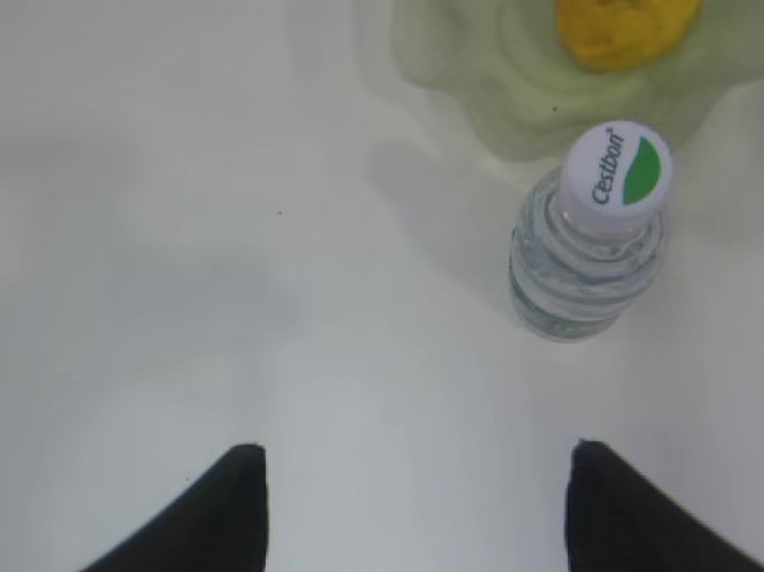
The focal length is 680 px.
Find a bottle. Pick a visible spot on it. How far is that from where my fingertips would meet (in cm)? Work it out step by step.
Where the fingertips would meet: at (415, 491), depth ≈ 12.0 cm
Bottle: at (590, 237), depth ≈ 21.9 cm
Ahead = object depth - fingertip depth = 21.9 - 12.0 = 9.9 cm
Right of the fingertips ≈ 5.8 cm
Down from the fingertips ≈ -5.5 cm
Total distance = sqrt(ahead^2 + right^2 + down^2) = sqrt(9.9^2 + 5.8^2 + (-5.5)^2) = 12.7 cm
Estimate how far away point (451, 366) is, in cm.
37.9
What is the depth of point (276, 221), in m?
0.409
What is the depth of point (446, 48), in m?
0.386
